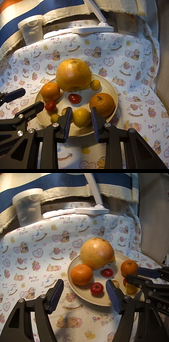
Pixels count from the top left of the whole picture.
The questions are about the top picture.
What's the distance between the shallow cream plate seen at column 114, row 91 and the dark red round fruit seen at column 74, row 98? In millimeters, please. 92
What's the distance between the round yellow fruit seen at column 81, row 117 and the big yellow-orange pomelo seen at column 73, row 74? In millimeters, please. 86
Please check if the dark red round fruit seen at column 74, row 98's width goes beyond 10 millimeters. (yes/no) yes
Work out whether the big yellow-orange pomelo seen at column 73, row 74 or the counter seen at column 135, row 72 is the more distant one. counter
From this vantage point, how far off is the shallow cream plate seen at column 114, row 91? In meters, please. 0.18
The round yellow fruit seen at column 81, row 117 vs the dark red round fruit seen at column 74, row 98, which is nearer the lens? round yellow fruit
